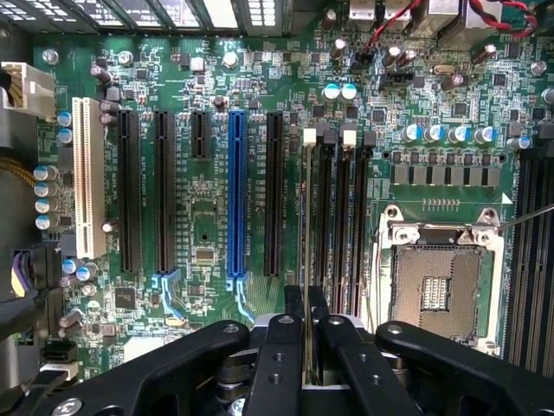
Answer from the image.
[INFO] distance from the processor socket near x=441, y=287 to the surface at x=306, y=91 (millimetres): 137
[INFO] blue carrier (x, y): No blue carrier in view.
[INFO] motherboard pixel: x=201, y=228
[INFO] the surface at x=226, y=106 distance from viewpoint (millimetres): 191
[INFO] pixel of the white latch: x=309, y=136
